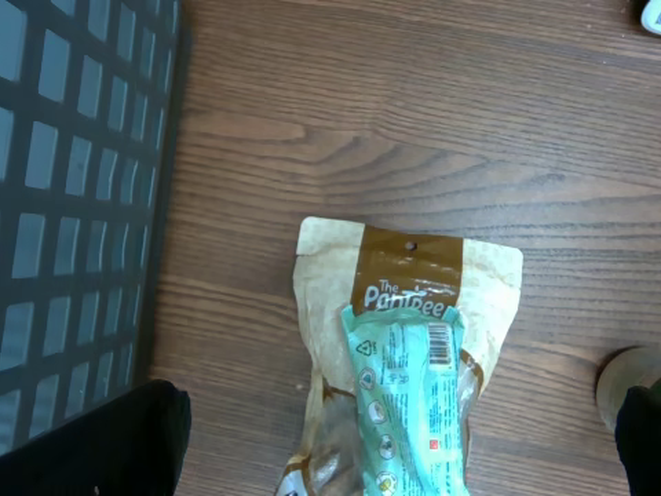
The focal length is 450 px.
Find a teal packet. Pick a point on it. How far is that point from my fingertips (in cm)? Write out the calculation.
Where the fingertips would meet: pixel (393, 407), depth ≈ 9.5 cm
Teal packet: pixel (404, 343), depth ≈ 26.5 cm
Forward = object depth - fingertip depth = 26.5 - 9.5 = 17.0 cm
Right of the fingertips ≈ 0.4 cm
Down from the fingertips ≈ 2.2 cm
Straight-line distance = √(forward² + right² + down²) = √(17.0² + 0.4² + 2.2²) = 17.1 cm
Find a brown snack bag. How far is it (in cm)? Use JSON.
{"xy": [373, 269], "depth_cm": 29.2}
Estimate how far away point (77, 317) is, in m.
0.211
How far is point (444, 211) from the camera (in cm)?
31.5
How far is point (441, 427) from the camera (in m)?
0.263
